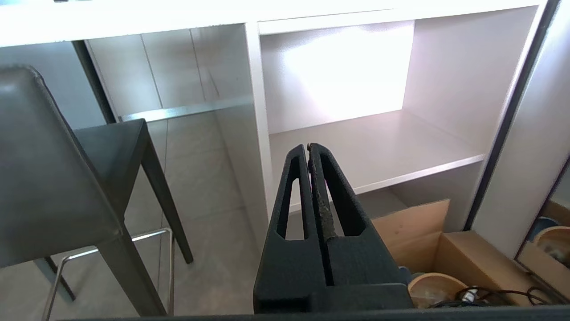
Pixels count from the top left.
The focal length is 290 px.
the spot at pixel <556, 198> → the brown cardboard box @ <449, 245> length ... 27 cm.
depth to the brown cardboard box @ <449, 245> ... 78 cm.
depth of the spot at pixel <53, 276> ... 87 cm.
